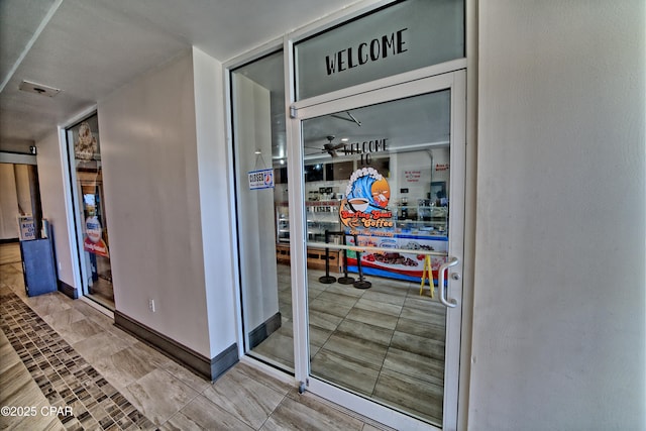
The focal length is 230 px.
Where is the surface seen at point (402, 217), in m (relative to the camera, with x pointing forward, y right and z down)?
(1.54, 0.53, 0.01)

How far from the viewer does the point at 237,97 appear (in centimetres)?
204

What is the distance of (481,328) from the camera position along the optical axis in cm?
115

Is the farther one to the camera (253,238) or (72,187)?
(72,187)

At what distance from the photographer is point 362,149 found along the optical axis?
169cm

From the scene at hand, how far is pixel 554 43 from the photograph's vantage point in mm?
938

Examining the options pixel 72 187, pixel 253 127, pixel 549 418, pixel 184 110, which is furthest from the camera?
pixel 72 187

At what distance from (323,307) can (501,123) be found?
2.67 metres

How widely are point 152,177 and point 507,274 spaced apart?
2.71m

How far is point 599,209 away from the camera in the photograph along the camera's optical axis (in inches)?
35.9

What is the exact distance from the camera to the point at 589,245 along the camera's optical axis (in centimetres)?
94

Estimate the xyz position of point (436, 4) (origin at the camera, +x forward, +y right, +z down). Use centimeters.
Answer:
(128, 64, -118)

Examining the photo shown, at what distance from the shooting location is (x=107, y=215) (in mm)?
2629

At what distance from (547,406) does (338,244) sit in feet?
4.30

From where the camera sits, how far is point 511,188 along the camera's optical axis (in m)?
1.05

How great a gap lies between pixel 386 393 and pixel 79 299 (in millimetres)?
4624

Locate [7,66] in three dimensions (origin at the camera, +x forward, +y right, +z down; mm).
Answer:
(1755, -2423, -1147)

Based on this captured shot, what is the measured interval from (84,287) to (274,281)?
3.45 m

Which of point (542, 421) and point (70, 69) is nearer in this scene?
point (542, 421)

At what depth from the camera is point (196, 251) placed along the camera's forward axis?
1871 millimetres

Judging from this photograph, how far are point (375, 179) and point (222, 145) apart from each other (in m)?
1.35

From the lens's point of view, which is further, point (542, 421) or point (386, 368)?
point (386, 368)

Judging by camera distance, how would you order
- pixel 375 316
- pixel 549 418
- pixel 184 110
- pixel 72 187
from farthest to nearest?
pixel 72 187, pixel 375 316, pixel 184 110, pixel 549 418
